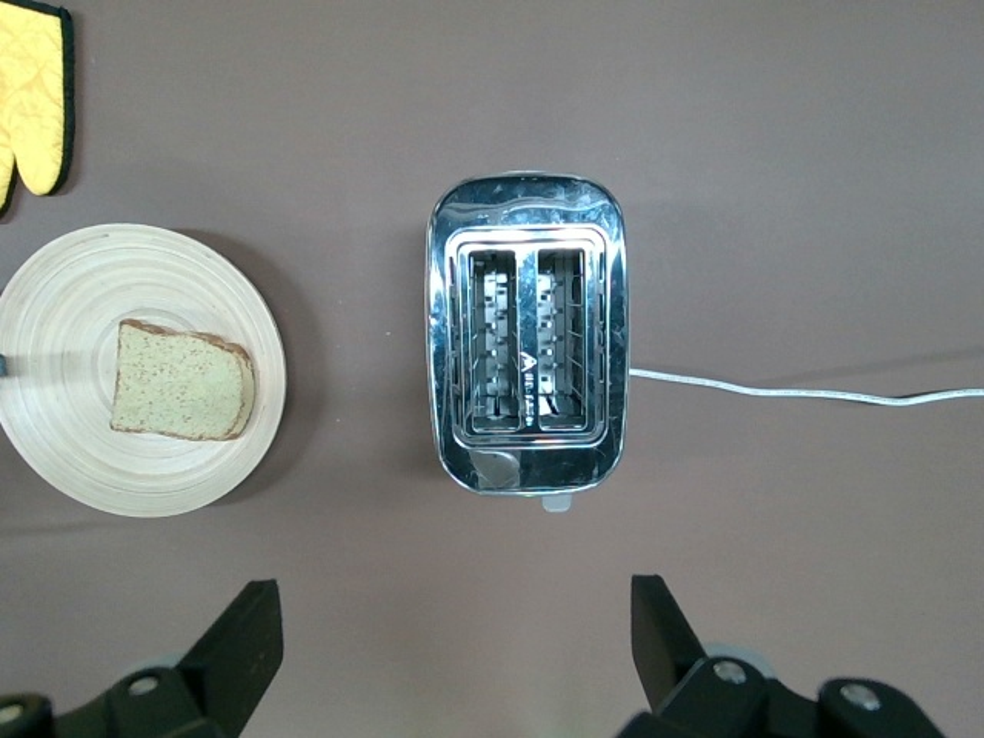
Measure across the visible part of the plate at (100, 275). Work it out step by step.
Physical span ≈ 30.2 cm
Edges: (142, 226), (142, 515)
Span in pixels = 515 − 226 = 289 px
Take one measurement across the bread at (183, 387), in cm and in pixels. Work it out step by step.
Physical span ≈ 11.0 cm
Edges: (177, 436), (190, 333)
Span in pixels = √((190 − 177)² + (436 − 333)²) = 104 px
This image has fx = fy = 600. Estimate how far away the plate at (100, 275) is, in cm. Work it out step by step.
Distance from the camera = focal length × physical span / span in pixels = 600 × 30.2 / 289 = 62.7 cm
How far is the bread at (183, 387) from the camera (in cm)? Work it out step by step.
Distance from the camera = focal length × physical span / span in pixels = 600 × 11.0 / 104 = 63.5 cm
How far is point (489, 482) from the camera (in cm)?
46.8
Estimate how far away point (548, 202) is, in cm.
43.9
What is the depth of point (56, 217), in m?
0.624
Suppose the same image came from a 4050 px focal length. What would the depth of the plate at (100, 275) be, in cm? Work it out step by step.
Distance from the camera = focal length × physical span / span in pixels = 4050 × 30.2 / 289 = 423.2 cm
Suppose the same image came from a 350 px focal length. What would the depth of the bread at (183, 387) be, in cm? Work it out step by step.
Distance from the camera = focal length × physical span / span in pixels = 350 × 11.0 / 104 = 37.0 cm
